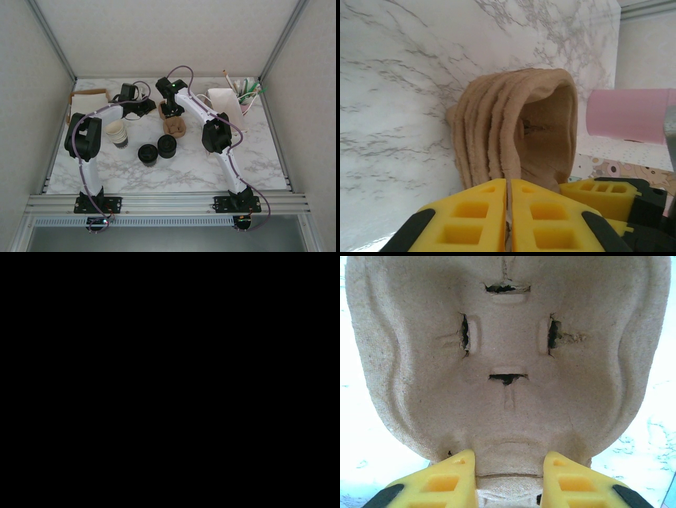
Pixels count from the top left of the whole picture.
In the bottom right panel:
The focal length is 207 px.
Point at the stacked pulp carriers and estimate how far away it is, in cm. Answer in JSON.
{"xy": [508, 334], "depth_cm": 11.1}
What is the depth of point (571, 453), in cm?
9.1
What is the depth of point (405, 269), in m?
0.071
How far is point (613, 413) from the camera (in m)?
0.082
